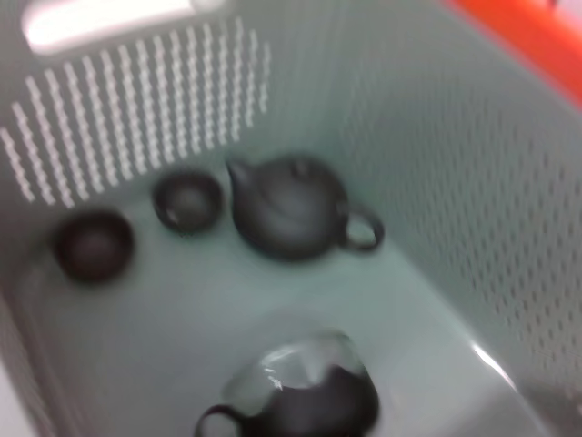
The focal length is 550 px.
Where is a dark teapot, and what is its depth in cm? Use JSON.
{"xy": [289, 208], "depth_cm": 34.7}
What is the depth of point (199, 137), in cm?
38.8
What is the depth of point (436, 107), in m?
0.311
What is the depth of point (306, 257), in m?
0.361
